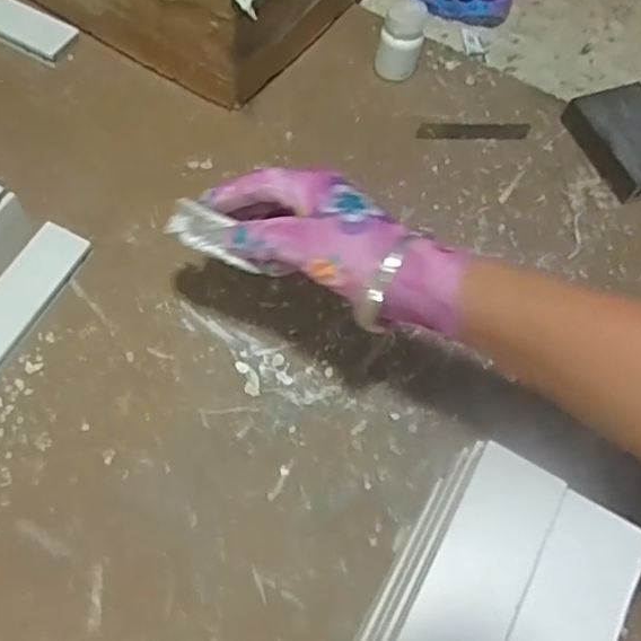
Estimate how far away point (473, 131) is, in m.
0.576
